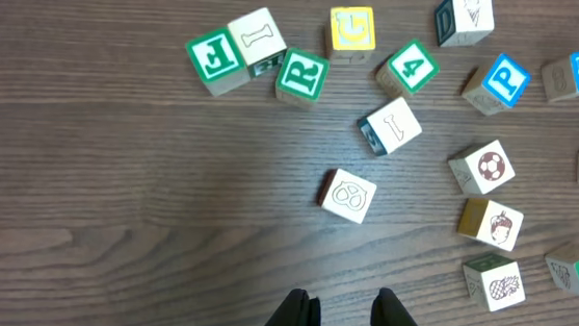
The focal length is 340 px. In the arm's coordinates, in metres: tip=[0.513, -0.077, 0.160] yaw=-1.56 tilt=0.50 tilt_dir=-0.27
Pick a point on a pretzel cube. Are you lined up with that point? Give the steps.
Pretzel cube: at (348, 196)
Where the gripper would land: (299, 237)
Offset right in the picture ≈ 0.031 m
Offset up in the picture ≈ 0.032 m
Picture right, in the arm's axes = (cos(yaw), sin(yaw)) = (cos(-1.56), sin(-1.56)) = (0.011, -1.000)
Picture up, in the arm's axes = (-sin(yaw), cos(yaw)) = (1.000, 0.011)
Move = offset right · picture right + offset up · picture up = 0.031 · (0.011, -1.000) + 0.032 · (1.000, 0.011) = (0.032, -0.031) m
New position = tip + move = (0.513, -0.077) + (0.032, -0.031) = (0.545, -0.108) m
Length of the move = √(0.032² + (-0.031)²) = 0.045 m
Lined up (within 0.02 m)? 0.045 ≥ 0.02, so no
